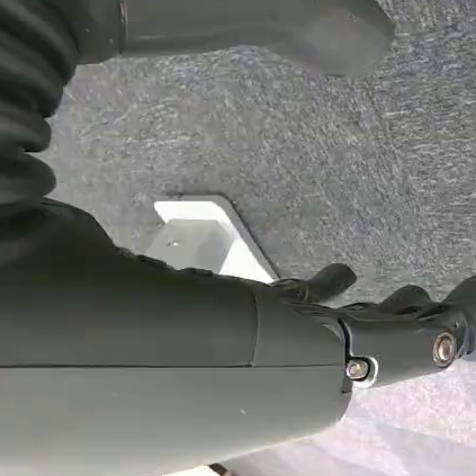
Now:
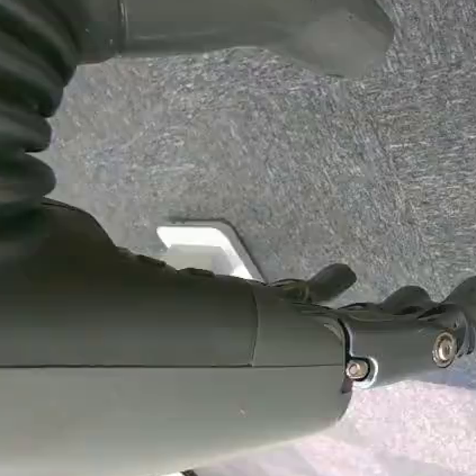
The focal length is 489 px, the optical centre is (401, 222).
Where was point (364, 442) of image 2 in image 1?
[364, 415]
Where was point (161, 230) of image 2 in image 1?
[158, 204]
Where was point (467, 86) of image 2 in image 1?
[464, 49]
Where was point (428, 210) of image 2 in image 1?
[425, 180]
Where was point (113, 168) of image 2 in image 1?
[108, 142]
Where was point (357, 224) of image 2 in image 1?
[354, 195]
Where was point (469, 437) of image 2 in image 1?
[469, 408]
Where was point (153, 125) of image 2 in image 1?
[147, 96]
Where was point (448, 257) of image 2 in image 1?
[446, 227]
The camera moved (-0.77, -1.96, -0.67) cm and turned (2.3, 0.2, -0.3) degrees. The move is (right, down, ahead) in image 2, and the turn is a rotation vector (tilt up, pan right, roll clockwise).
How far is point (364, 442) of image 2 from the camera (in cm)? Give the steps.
Match in image 1: (364, 415)
Lens distortion: small
With the camera's turn undone = (364, 415) rotated by (-2.3, -0.2, 0.3) degrees = (361, 438)
Disparity in y = 438 - 442 = -4 px, too small to triangulate
Estimated depth: about 166.6 cm
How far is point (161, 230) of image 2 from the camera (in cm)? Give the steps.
Match in image 1: (158, 204)
Lens distortion: small
With the camera's turn undone = (158, 204) rotated by (-2.3, -0.2, 0.3) degrees = (156, 222)
Disparity in y = 222 - 230 = -8 px, too small to triangulate
Estimated depth: about 128.7 cm
